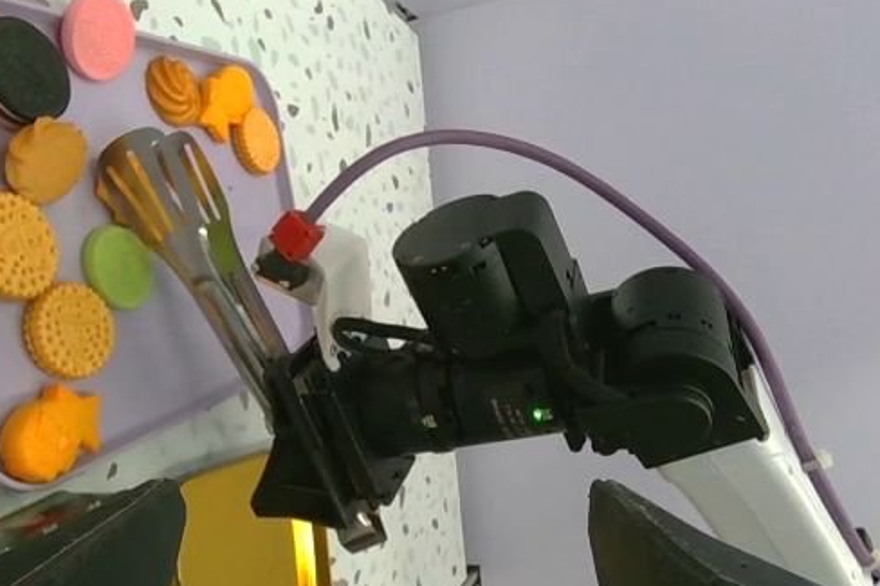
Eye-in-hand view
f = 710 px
> How far should the hand move laterally to line up with the orange cookie at (6, 251)?
1) 17.5 cm to the right
2) 17.5 cm to the left
2
> Q: lateral offset of the purple tray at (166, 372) from the end effector's fingertips.
1) 14.1 cm to the left
2) 14.1 cm to the right
1
